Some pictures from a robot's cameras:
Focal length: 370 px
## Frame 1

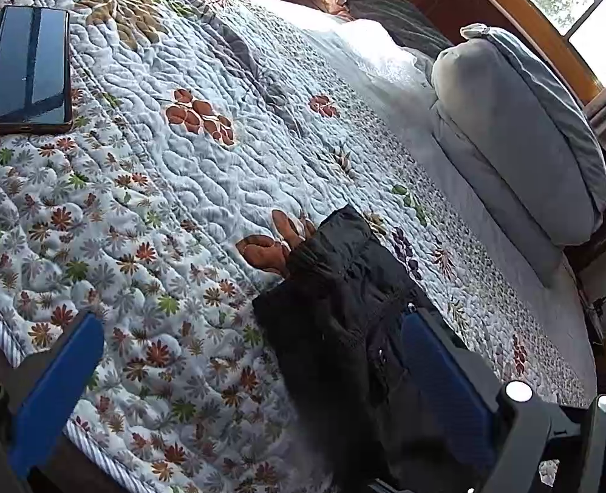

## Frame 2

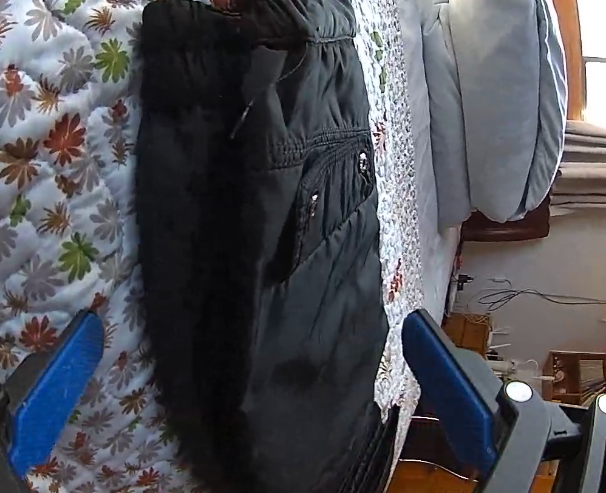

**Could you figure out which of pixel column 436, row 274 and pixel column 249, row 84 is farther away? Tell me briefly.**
My answer is pixel column 436, row 274.

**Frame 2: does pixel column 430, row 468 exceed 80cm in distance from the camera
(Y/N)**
Y

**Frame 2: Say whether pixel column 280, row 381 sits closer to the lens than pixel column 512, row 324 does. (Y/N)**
Y

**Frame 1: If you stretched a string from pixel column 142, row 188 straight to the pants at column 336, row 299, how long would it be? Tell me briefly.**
They're about 15.4cm apart.

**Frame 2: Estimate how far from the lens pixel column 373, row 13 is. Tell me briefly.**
43.8cm or so.

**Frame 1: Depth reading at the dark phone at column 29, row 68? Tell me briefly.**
Maybe 21.4cm.

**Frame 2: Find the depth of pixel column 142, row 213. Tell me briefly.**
Roughly 11.3cm from the viewpoint.

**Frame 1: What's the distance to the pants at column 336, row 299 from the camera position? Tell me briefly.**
Approximately 24.1cm.

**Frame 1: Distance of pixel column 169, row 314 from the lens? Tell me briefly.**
21.0cm, roughly.

